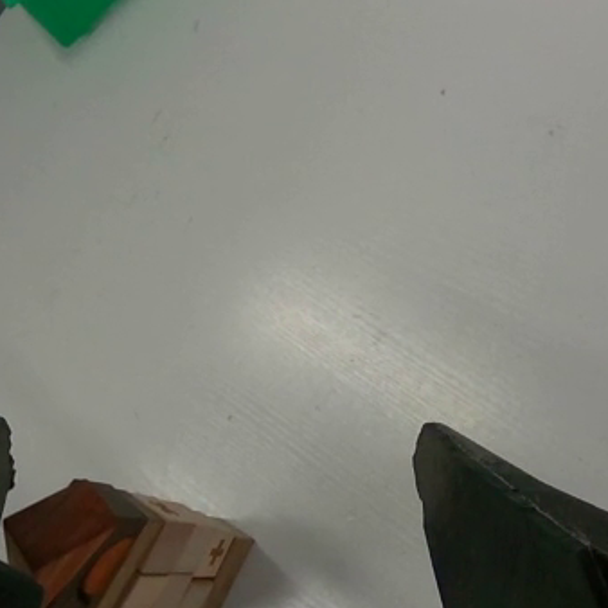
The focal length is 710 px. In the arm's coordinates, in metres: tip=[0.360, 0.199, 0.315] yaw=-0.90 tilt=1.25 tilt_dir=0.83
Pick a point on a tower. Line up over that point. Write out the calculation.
Tower: pixel (135, 554)
Where the gripper would land: (458, 538)
Gap right in the image: about -0.133 m
Gap up in the image: about -0.013 m
Image right, in the arm's axes = (cos(yaw), sin(yaw)) = (cos(-0.90), sin(-0.90)) = (0.622, -0.783)
Image up, in the arm's axes = (-sin(yaw), cos(yaw)) = (0.783, 0.622)
Move = gap right * image right + gap up * image up = -0.133 * (0.622, -0.783) + (-0.013) * (0.783, 0.622) = (-0.093, 0.096) m
Goal = tip + move = (0.360, 0.199) + (-0.093, 0.096) = (0.267, 0.295) m
Length of the move = sqrt((-0.093)^2 + 0.096^2) = 0.134 m
Lined up to begin with (within 0.02 m)? 0.134 >= 0.02, so no
